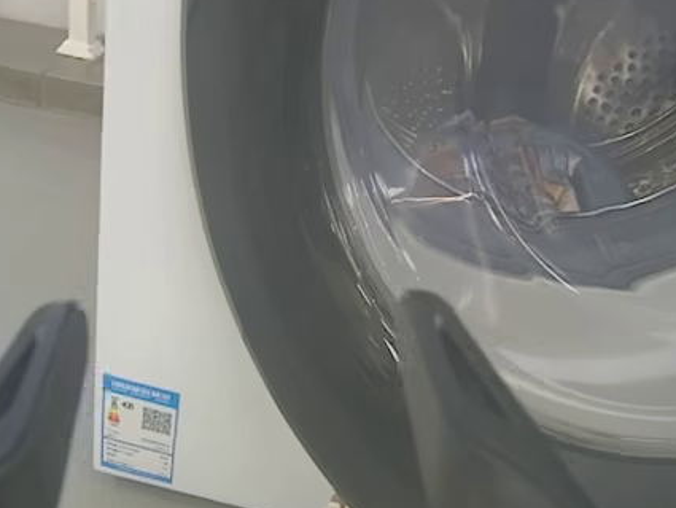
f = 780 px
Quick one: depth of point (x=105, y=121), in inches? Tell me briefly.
The depth of point (x=105, y=121) is 19.6 in.
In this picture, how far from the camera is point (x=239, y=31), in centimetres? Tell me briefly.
Point (x=239, y=31) is at a depth of 42.3 cm.
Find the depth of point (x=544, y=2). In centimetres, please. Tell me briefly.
The depth of point (x=544, y=2) is 44.6 cm.
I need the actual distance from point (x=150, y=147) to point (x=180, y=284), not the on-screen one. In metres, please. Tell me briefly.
As the crow flies, point (x=150, y=147) to point (x=180, y=284) is 0.107 m.
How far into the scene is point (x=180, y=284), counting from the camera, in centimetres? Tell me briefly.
The camera is separated from point (x=180, y=284) by 55.6 cm.
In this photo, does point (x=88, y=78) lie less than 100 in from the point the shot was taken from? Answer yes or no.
yes
